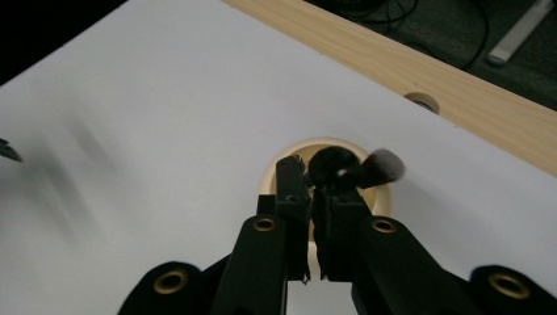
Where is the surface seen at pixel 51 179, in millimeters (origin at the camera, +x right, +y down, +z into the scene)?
(-313, 30, 392)

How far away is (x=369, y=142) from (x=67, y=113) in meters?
0.46

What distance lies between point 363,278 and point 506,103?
1.279 ft

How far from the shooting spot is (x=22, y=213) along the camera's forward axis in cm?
37.6

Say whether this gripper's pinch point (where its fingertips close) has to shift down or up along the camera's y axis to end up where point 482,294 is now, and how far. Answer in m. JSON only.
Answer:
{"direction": "down", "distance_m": 0.020}

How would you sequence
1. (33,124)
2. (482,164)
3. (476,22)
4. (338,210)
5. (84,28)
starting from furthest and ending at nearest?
(476,22), (84,28), (33,124), (482,164), (338,210)

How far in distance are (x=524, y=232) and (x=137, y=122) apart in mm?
469

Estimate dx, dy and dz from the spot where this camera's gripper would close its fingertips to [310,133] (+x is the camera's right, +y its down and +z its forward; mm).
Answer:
(31, -36, 234)

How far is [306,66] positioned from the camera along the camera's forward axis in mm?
397

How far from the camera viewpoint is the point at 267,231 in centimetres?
6.9

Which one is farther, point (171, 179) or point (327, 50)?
point (327, 50)

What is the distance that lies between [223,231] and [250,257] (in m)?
0.26

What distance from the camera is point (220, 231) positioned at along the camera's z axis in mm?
311

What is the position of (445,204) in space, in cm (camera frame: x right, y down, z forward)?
(16.7, 4.7, 28.2)

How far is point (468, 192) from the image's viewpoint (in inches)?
11.16

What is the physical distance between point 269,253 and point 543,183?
13.20 inches

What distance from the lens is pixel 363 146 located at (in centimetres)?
32.6

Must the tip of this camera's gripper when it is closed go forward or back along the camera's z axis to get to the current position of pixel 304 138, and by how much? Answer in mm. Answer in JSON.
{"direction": "forward", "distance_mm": 231}

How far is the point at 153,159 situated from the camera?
374 mm

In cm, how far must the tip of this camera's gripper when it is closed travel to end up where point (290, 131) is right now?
24.3

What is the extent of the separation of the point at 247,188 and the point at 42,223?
0.27 meters

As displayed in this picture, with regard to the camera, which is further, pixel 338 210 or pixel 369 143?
pixel 369 143

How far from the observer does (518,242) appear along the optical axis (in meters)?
0.26

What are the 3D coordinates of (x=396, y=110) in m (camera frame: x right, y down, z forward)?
(0.141, -0.055, 0.340)

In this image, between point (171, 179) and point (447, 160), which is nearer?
point (447, 160)

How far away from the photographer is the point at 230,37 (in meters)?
0.45

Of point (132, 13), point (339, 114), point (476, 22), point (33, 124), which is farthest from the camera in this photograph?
point (476, 22)
